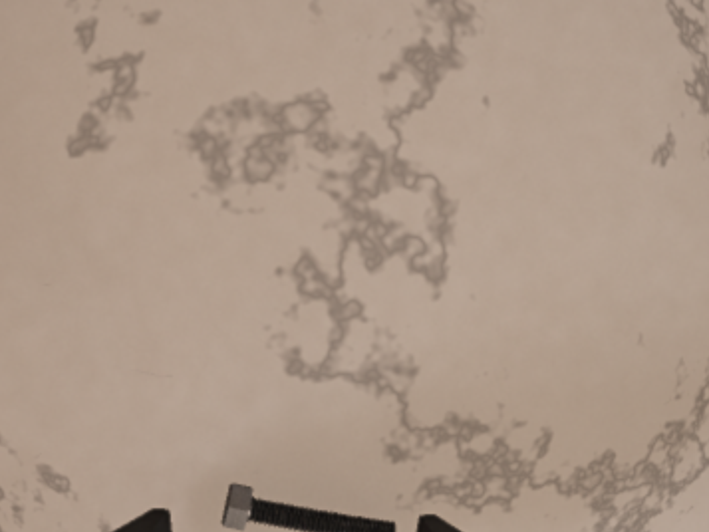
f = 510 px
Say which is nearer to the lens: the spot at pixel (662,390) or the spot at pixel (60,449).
the spot at pixel (60,449)

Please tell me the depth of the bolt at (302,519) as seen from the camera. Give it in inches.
5.1 inches

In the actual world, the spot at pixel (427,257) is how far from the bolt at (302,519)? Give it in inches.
3.1 inches

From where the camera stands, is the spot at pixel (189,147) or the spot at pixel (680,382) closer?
the spot at pixel (189,147)

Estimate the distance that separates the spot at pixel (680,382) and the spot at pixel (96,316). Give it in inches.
7.4 inches

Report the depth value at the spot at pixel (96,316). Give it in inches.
4.8 inches

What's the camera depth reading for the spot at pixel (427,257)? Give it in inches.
5.2 inches

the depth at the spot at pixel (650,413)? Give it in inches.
5.9 inches

